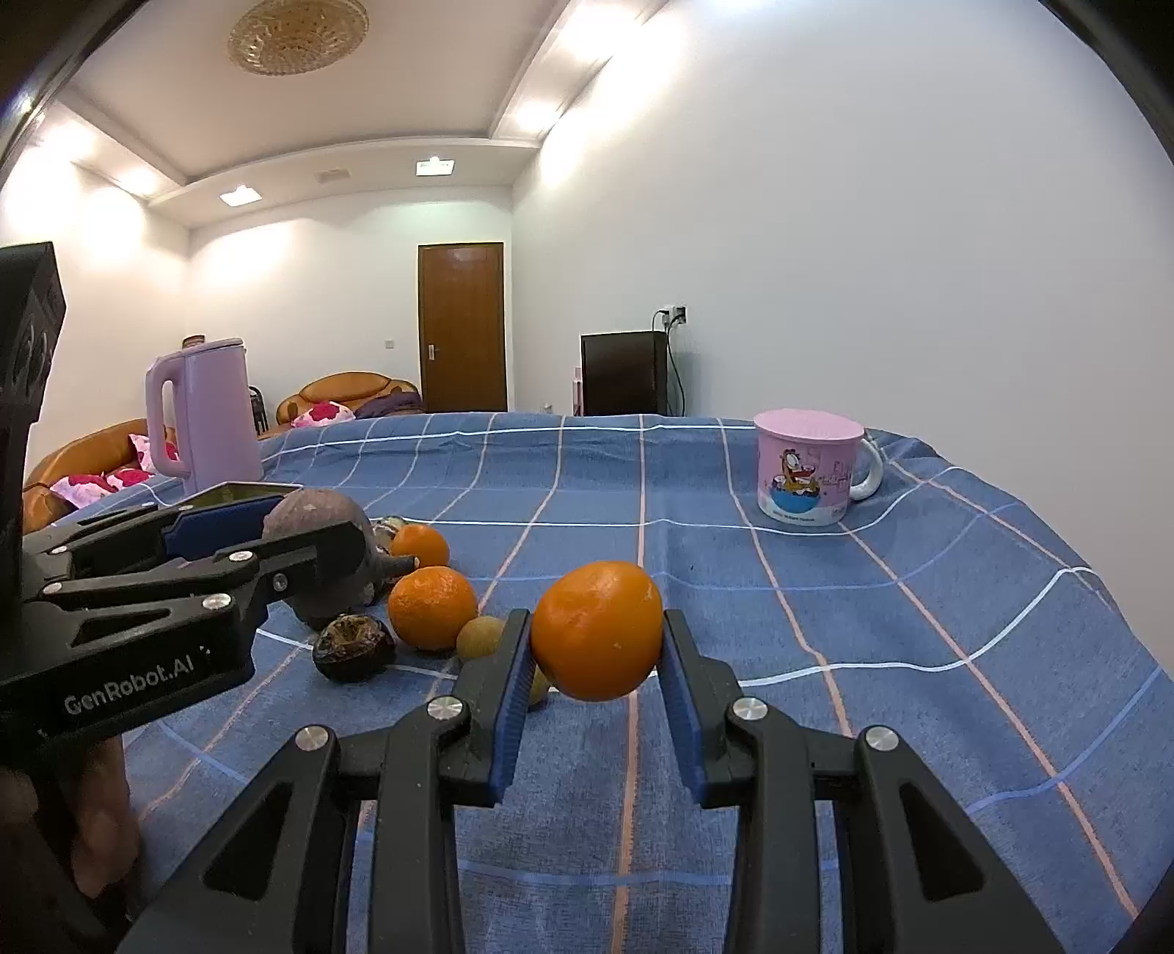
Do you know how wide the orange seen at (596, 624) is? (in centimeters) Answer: 3.2 centimeters
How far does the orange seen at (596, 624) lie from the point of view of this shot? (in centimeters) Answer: 10.2 centimeters
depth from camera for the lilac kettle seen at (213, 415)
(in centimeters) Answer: 44.0 centimeters
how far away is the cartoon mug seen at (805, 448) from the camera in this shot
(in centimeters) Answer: 33.1 centimeters
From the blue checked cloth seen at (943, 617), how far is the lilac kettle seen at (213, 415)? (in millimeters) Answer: 778 millimeters
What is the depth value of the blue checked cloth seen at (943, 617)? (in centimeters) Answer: 19.6 centimeters
